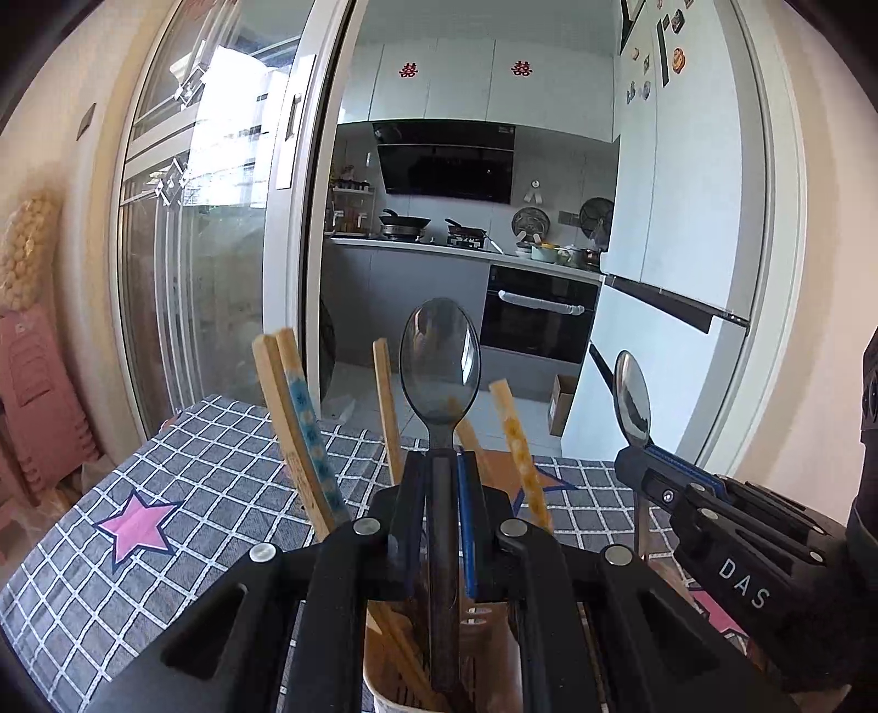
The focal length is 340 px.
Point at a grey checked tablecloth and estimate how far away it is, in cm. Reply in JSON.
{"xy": [220, 483], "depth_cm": 31.5}
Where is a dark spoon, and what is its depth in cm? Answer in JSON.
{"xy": [440, 368], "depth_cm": 13.0}
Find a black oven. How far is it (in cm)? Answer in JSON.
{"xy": [541, 324], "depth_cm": 176.7}
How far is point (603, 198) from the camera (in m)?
1.848
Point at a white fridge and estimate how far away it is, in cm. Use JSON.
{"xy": [659, 275], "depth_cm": 64.3}
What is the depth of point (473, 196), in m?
2.002
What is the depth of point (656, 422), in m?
0.569
